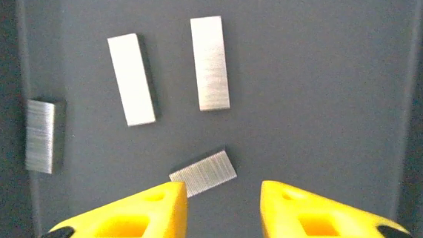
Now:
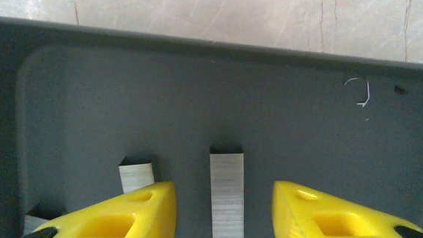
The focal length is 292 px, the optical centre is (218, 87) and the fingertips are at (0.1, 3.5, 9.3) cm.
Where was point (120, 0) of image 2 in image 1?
out of view
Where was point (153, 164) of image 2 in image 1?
[140, 40]
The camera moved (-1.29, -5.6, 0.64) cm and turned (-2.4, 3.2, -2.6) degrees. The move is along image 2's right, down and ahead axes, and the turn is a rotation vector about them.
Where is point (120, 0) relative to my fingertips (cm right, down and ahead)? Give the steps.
Same point in image 1: out of view, so can't triangulate
Depth by eye ≈ 10.4 cm
Right of the camera = (x - centre x) * depth / focal length = (120 - 218) * 10.4 / 292 = -3.5 cm
Down from the camera = (y - centre y) * depth / focal length = (0 - 87) * 10.4 / 292 = -3.1 cm
Offset = (right, down, depth) - fingertips = (-3.5, -3.1, 10.4) - (0.1, 3.5, 9.3) = (-3.6, -6.6, 1.1) cm
Would the fingertips close on that exact spot? no
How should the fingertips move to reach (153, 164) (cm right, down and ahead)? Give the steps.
Same point in image 1: (140, 40)
Lens distortion: small
Corrected for the turn = (140, 40) rotated by (2.4, -3.2, 2.6) degrees = (124, 23)
Disparity in y = 23 - 164 = -141 px
Pixels from centre = 23 - 87 = -64 px
Depth = (focal length * move down - pixels from centre * move ahead) / disparity = (292 * (-5.6) - (-64) * 0.64) / (-141) = (-1635.2 - (-40.96)) / (-141) = -1594.24 / (-141) = 11.3 cm
Right of the camera = (x - centre x) * depth / focal length = (153 - 218) * 11.3 / 292 = -2.5 cm
Down from the camera = (y - centre y) * depth / focal length = (164 - 87) * 11.3 / 292 = 3.0 cm
Offset = (right, down, depth) - fingertips = (-2.5, 3.0, 11.3) - (0.1, 3.5, 9.3) = (-2.6, -0.5, 2.0) cm
Would the fingertips close on that exact spot? no
